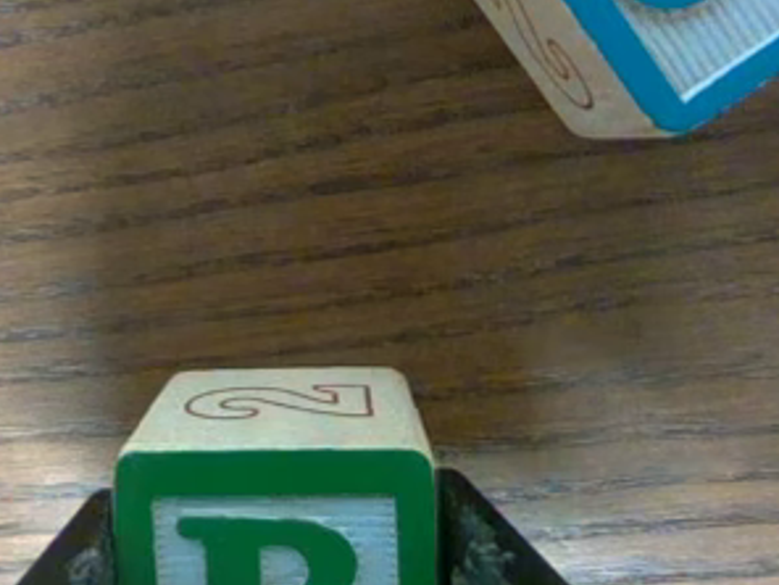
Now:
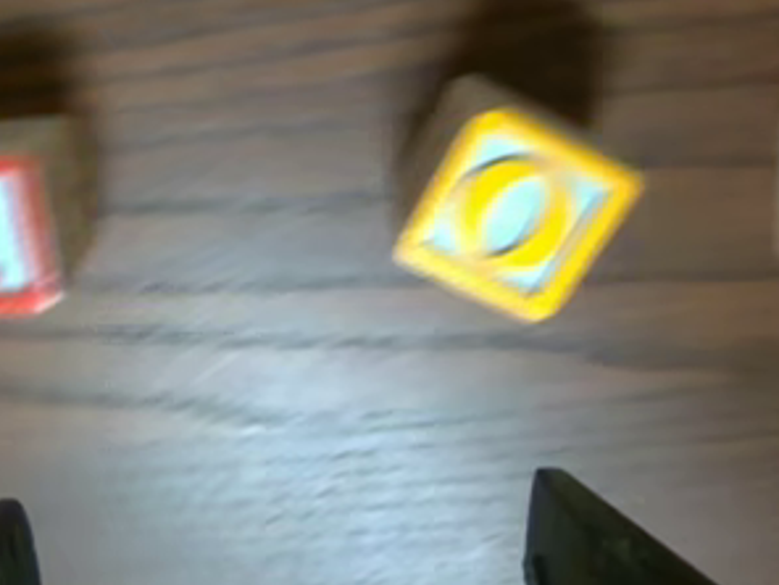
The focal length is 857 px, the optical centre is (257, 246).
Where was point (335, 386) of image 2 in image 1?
out of view
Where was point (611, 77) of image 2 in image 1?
out of view
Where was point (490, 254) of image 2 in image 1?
out of view
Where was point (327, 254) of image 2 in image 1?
out of view
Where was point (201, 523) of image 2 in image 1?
out of view
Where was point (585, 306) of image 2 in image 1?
out of view
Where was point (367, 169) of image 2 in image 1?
out of view
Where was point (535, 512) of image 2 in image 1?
on the gripper
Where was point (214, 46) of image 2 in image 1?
out of view
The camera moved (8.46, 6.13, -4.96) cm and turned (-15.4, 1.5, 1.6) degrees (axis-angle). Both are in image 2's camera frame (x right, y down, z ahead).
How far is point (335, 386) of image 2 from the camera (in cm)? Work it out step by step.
Same point in image 1: out of view, so can't triangulate
Estimated depth ≈ 19.1 cm
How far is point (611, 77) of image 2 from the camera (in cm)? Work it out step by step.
Same point in image 1: out of view, so can't triangulate
Estimated depth ≈ 16.0 cm
